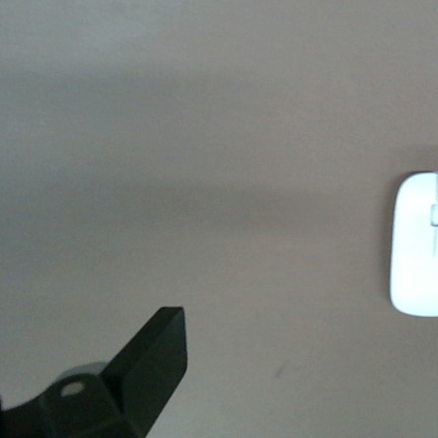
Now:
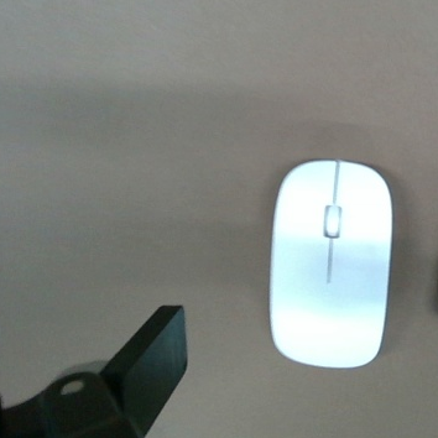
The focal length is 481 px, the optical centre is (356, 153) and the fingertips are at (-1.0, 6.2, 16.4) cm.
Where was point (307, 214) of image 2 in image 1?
[418, 210]
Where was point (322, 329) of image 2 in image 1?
[427, 289]
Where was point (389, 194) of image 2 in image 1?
out of view
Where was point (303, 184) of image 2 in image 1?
[414, 190]
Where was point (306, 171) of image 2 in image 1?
[415, 180]
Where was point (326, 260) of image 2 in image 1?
[432, 242]
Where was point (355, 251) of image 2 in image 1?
out of view
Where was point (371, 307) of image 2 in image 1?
out of view
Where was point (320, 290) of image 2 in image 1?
[427, 262]
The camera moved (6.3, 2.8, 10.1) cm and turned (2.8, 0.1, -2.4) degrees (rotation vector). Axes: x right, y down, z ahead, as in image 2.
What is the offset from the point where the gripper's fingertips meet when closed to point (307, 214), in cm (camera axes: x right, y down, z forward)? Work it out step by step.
Same point in image 1: (418, 210)
Lens distortion: small
Corrected for the turn = (418, 210) rotated by (-2.8, -0.1, 2.4) degrees = (415, 237)
Shift in x = 415 - 307 = 108 px
Pixels from centre = 415 - 356 = 59 px
Depth = (focal length * move right - pixels from centre * move ahead) / shift = (481 * 6.3 - 59 * 10.1) / 108 = (3030.3 - 595.9) / 108 = 2434.4 / 108 = 22.5 cm
Right of the camera = (x - centre x) * depth / focal length = (307 - 356) * 22.5 / 481 = -2.3 cm
Down from the camera = (y - centre y) * depth / focal length = (214 - 153) * 22.5 / 481 = 2.9 cm
From the fingertips = (right, down, depth) - fingertips = (-2.3, 2.9, 22.5) - (-1.0, 6.2, 16.4) = (-1.3, -3.3, 6.1) cm
Between the fingers? no
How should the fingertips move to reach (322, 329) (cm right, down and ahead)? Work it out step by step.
Same point in image 1: (427, 289)
Lens distortion: small
Corrected for the turn = (427, 289) rotated by (-2.8, -0.1, 2.4) degrees = (421, 318)
Shift in x = 421 - 322 = 99 px
Pixels from centre = 421 - 356 = 65 px
Depth = (focal length * move right - pixels from centre * move ahead) / shift = (481 * 6.3 - 65 * 10.1) / 99 = (3030.3 - 656.5) / 99 = 2373.8 / 99 = 24.0 cm
Right of the camera = (x - centre x) * depth / focal length = (322 - 356) * 24.0 / 481 = -1.7 cm
Down from the camera = (y - centre y) * depth / focal length = (329 - 153) * 24.0 / 481 = 8.8 cm
From the fingertips = (right, down, depth) - fingertips = (-1.7, 8.8, 24.0) - (-1.0, 6.2, 16.4) = (-0.7, 2.6, 7.6) cm
Between the fingers? no
